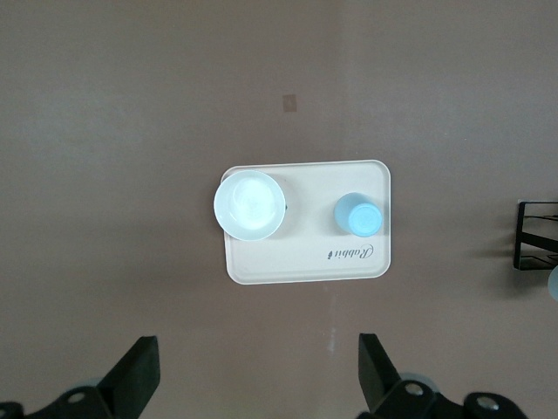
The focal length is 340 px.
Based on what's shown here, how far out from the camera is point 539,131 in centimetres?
60.8

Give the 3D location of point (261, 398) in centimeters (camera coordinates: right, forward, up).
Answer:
(-4.1, 67.5, -37.2)

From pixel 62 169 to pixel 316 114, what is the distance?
467 millimetres

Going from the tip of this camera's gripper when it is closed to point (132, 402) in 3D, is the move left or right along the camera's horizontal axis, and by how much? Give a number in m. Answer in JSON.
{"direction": "left", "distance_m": 0.045}

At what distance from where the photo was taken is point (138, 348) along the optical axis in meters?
0.136

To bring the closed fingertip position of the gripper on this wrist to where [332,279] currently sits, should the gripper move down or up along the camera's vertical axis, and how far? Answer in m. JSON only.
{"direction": "down", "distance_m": 0.064}

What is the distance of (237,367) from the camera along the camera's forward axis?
66.5cm

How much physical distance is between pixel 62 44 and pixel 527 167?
0.853 meters

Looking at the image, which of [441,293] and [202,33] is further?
[441,293]

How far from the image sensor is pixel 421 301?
65.2 centimetres

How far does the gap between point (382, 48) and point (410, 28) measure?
0.190 ft

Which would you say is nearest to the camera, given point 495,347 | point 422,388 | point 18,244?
point 422,388

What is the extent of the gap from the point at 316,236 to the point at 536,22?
1.736ft

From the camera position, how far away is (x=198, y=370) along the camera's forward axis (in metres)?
0.664

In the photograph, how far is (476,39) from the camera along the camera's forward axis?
582 millimetres

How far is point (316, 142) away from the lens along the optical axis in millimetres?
605

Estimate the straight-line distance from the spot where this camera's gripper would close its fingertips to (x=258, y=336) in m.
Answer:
0.524

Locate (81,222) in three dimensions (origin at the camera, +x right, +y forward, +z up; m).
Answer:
(-0.369, 0.618, -0.016)

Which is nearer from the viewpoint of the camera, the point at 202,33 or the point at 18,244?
the point at 202,33

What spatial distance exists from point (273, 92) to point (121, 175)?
310 mm

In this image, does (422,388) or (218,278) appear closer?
(422,388)

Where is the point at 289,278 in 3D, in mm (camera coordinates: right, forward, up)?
(15, 640, -124)

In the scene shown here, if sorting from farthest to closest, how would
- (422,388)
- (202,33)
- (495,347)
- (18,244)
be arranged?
(495,347)
(18,244)
(202,33)
(422,388)

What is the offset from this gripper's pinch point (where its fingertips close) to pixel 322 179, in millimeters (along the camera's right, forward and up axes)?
(84, 450, 124)

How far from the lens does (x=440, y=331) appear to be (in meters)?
0.661

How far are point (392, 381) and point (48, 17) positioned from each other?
73.5 centimetres

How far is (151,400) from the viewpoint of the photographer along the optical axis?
0.670m
